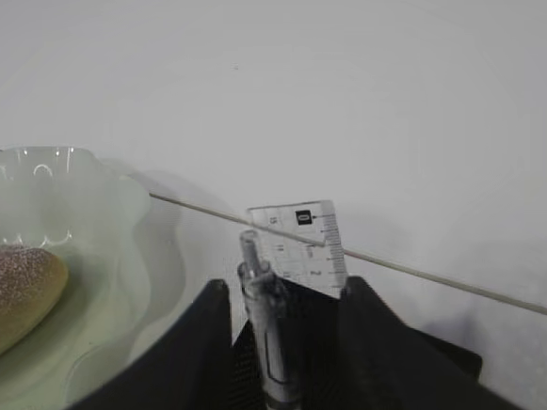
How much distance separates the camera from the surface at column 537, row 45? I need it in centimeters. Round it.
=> Close to 38 centimeters.
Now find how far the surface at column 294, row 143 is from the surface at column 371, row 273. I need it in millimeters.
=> roughly 129 millimeters
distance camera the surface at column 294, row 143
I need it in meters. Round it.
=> Roughly 0.36 meters from the viewpoint.
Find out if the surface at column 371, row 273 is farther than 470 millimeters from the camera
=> no
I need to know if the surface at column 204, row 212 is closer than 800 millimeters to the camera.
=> yes
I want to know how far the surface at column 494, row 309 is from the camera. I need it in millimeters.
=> The depth is 252 millimeters.
